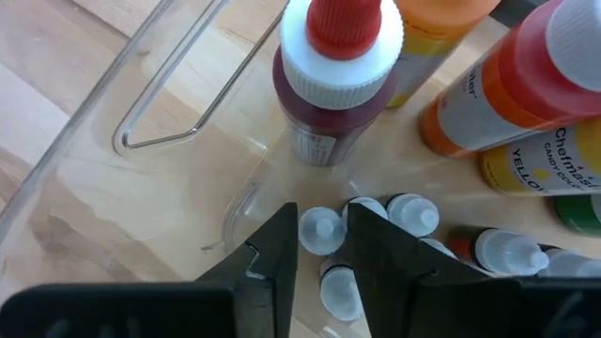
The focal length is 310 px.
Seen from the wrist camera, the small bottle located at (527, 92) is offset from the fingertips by 2.3 in right.
